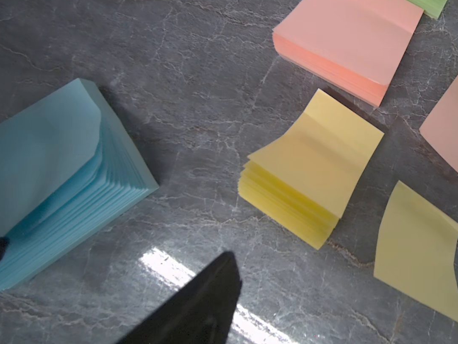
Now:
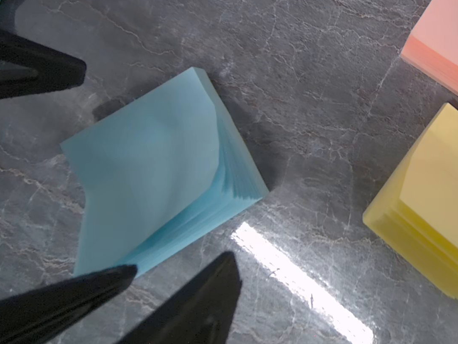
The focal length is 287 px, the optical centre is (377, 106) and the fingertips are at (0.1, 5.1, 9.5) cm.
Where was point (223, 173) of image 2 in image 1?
[98, 160]
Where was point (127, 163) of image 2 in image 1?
[1, 165]
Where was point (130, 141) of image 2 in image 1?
[9, 148]
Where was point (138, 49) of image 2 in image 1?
[27, 68]
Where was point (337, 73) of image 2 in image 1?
[223, 74]
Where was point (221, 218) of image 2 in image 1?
[107, 213]
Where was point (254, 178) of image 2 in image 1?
[140, 172]
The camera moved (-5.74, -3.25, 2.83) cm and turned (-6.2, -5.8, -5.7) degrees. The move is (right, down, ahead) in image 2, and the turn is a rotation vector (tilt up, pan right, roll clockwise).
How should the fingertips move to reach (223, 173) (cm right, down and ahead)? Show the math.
Same point in image 1: (98, 160)
Lens distortion: small
Without the rotation = (98, 160) rotated by (6.2, 5.8, 5.7) degrees = (150, 101)
Disparity in x = 150 - 223 = -73 px
Pixels from centre = 150 - 377 = -227 px
Depth = (focal length · move right - pixels from centre · move ahead) / disparity = (287 · (-5.74) - (-227) · 2.83) / (-73) = (-1647.38 - (-642.41)) / (-73) = -1004.97 / (-73) = 13.8 cm
Right of the camera ≈ -7.5 cm
Down from the camera ≈ 3.0 cm
Offset = (right, down, depth) - fingertips = (-7.5, 3.0, 13.8) - (0.1, 5.1, 9.5) = (-7.6, -2.1, 4.3) cm
If I closed now, would that point be between the fingertips? no
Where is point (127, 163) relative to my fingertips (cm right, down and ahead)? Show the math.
Same point in image 1: (1, 165)
Lens distortion: small
Without the rotation = (1, 165) rotated by (6.2, 5.8, 5.7) degrees = (72, 97)
Disparity in y = 97 - 163 = -66 px
Pixels from centre = 97 - 106 = -9 px
Depth = (focal length · move down - pixels from centre · move ahead) / disparity = (287 · (-3.25) - (-9) · 2.83) / (-66) = (-932.75 - (-25.47)) / (-66) = -907.28 / (-66) = 13.7 cm
Right of the camera ≈ -12.0 cm
Down from the camera ≈ 2.6 cm
Offset = (right, down, depth) - fingertips = (-12.0, 2.6, 13.7) - (0.1, 5.1, 9.5) = (-12.1, -2.5, 4.2) cm
If I closed now, would that point be between the fingertips? no
